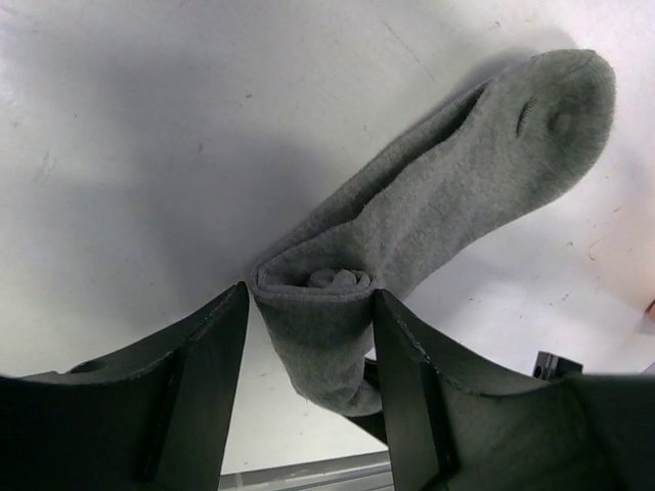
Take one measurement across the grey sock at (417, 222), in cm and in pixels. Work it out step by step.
True size ≈ 15.9 cm
Endpoints: (288, 371), (568, 50)
Apparent size = √((568 - 288)² + (371 - 50)²) = 426 px
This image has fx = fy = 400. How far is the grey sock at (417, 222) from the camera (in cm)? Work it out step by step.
Distance = focal length × true size / apparent size = 400 × 15.9 / 426 = 14.9 cm
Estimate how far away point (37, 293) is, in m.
0.124
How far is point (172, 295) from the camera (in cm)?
14.7
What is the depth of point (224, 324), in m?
0.114
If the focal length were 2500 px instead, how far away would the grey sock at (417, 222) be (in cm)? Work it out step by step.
Distance = focal length × true size / apparent size = 2500 × 15.9 / 426 = 93.3 cm
